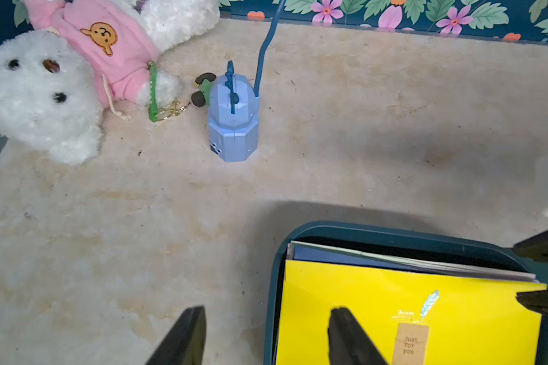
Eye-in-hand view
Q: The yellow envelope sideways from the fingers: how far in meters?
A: 0.167 to the right
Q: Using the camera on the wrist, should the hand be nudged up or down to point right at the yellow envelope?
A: down
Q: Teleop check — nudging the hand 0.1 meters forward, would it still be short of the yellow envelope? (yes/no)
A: no
